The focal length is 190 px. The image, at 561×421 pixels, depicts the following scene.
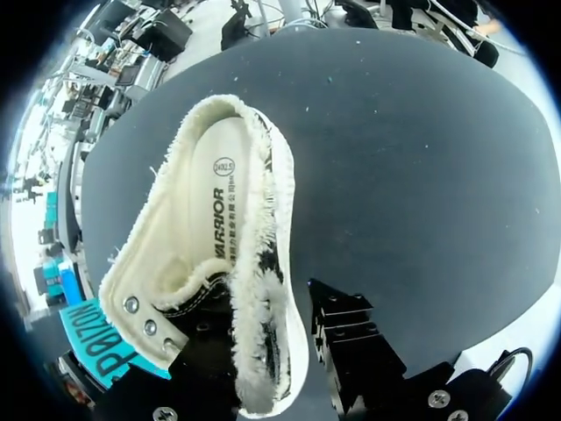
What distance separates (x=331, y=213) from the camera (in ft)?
0.405

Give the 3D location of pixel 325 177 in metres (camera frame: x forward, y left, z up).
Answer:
(0.123, -0.027, 0.026)

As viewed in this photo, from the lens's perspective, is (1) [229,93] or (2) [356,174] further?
(1) [229,93]

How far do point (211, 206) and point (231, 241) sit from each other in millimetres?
24

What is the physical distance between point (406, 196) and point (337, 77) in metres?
0.108

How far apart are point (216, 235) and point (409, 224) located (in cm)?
12.9

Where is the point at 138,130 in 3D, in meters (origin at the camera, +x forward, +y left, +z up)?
(0.178, 0.208, 0.121)

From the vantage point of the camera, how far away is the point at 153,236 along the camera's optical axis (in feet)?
0.256

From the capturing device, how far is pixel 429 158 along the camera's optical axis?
103 mm

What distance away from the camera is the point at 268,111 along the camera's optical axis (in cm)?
13.1

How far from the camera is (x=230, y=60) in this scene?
0.140 m

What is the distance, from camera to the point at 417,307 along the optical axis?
10.8 centimetres

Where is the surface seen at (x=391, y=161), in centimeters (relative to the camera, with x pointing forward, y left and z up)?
(11.2, -7.4, 3.8)

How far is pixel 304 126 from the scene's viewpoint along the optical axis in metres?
0.125

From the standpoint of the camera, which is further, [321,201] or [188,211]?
[321,201]

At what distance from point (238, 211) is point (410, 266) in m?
0.125

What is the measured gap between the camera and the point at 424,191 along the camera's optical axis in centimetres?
10.6

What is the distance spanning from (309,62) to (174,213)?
0.161 m

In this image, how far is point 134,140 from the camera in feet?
0.588

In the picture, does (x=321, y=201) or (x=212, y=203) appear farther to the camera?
(x=321, y=201)

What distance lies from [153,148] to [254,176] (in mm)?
181
